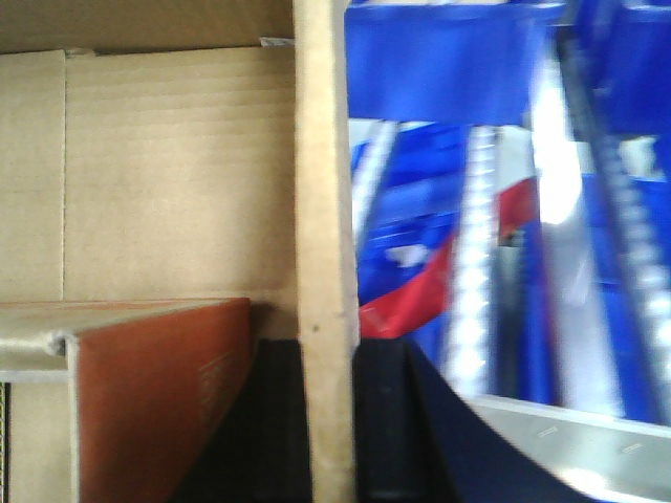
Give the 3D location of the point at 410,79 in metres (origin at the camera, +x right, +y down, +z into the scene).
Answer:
(0.100, -0.205, 0.680)

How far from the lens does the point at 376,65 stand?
676 mm

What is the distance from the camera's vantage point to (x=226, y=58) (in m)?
0.28

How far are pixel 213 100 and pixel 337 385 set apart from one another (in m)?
0.22

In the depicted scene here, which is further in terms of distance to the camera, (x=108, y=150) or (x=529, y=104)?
(x=529, y=104)

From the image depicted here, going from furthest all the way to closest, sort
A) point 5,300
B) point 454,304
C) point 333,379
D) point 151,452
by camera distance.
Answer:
point 454,304, point 5,300, point 151,452, point 333,379

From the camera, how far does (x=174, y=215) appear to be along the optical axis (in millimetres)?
270

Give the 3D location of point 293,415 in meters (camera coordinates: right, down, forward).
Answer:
(-0.007, 0.029, 0.084)

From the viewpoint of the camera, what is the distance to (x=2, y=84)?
289 mm

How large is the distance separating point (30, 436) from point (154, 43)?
0.21 m

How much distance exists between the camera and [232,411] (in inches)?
3.39

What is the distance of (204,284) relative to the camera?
0.26 metres

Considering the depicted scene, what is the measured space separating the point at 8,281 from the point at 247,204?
13.0 cm

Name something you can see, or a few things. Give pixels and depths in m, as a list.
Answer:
- reddish-brown box [158, 398]: 0.136 m

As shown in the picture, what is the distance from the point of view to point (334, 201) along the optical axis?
96mm

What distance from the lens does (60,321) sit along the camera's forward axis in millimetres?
125

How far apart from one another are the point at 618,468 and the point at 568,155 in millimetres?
401

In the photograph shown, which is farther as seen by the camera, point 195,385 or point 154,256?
point 154,256
